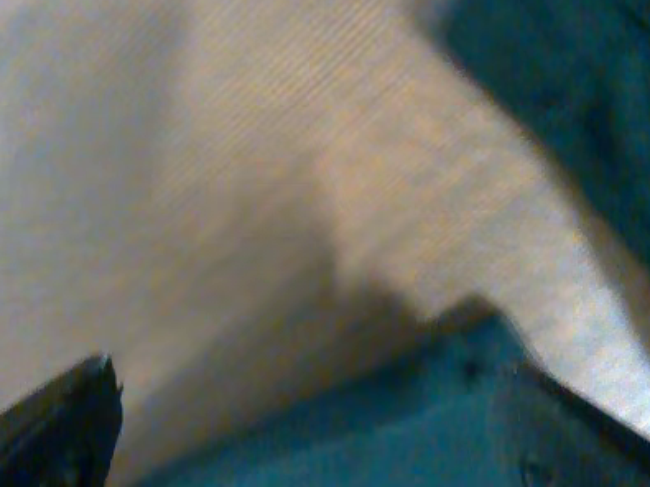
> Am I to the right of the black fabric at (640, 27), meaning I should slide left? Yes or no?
No
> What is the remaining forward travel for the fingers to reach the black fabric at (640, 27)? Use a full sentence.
The axial distance from the jaws to the black fabric at (640, 27) is 69 mm.
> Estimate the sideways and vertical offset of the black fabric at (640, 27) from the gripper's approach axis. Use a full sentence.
Aligning the claw with the black fabric at (640, 27) in the tool frame takes 86 mm right and 53 mm up.
